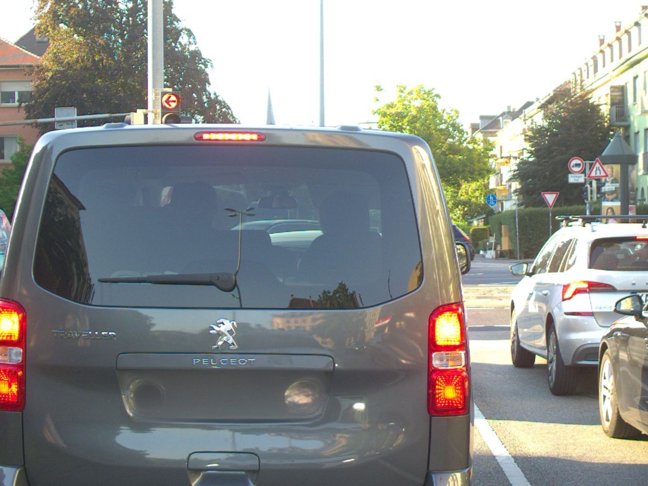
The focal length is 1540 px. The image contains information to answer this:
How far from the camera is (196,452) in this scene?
5.50m

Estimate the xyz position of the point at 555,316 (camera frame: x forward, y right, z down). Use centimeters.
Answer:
(1308, 197, 62)

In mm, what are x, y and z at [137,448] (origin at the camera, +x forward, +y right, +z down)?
(5532, -670, 732)

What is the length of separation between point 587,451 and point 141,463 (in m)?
5.67

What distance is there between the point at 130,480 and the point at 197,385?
42 centimetres

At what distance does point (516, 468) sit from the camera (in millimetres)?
9684

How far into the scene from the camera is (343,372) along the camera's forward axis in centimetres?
548

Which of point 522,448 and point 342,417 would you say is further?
point 522,448

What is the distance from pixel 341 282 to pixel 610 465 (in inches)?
192

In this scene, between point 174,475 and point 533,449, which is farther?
point 533,449

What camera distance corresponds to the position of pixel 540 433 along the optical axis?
36.9ft

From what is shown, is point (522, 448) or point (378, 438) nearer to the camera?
point (378, 438)

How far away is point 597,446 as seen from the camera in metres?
10.7

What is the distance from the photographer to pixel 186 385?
18.2 ft

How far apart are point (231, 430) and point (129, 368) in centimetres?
43

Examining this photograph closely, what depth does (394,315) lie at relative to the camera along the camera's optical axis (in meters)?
5.59

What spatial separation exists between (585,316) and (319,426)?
7946 mm

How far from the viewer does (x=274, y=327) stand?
5487mm

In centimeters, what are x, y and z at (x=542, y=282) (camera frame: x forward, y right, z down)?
(1577, 224, 40)

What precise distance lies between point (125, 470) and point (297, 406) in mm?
655

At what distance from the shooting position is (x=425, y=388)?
18.3 ft
